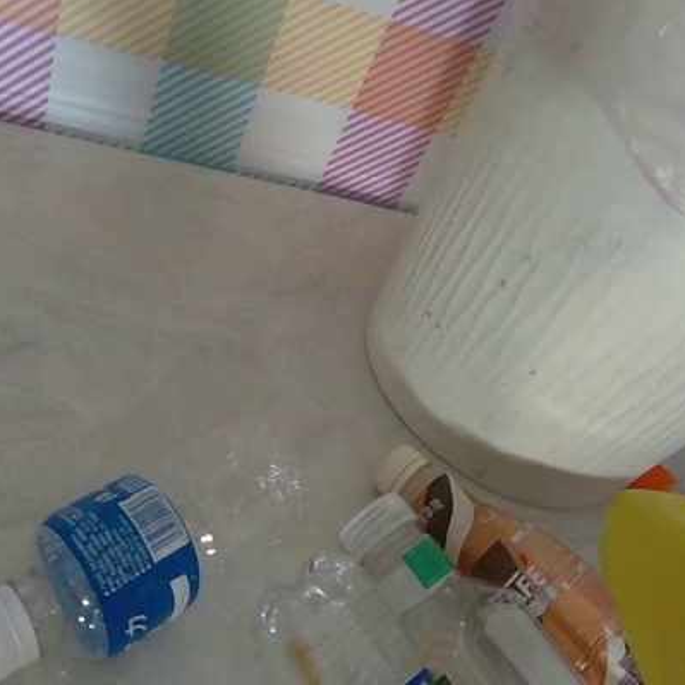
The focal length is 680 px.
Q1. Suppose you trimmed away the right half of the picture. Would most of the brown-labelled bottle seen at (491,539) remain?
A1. no

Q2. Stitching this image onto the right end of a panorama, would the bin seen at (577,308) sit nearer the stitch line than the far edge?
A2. no

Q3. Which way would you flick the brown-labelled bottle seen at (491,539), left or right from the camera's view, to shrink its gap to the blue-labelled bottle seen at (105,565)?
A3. left

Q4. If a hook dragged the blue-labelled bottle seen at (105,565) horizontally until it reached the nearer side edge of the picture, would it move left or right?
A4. left

